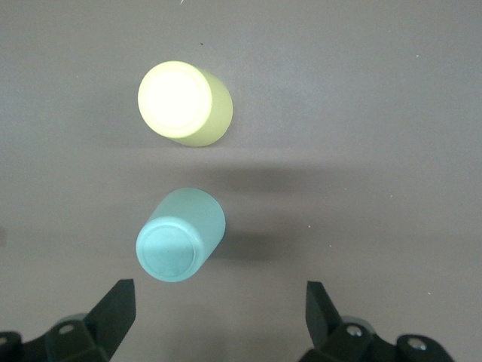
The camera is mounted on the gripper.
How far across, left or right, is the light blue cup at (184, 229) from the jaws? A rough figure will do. Left by 0.03 m
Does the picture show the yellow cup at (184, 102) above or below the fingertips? Above
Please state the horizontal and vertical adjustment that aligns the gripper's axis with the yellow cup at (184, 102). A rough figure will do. Left by 0.03 m, up by 0.11 m
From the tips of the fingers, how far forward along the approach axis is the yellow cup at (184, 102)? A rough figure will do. 0.06 m
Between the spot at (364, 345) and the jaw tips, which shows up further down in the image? The spot at (364, 345)
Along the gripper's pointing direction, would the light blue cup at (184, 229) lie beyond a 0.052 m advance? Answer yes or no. Yes
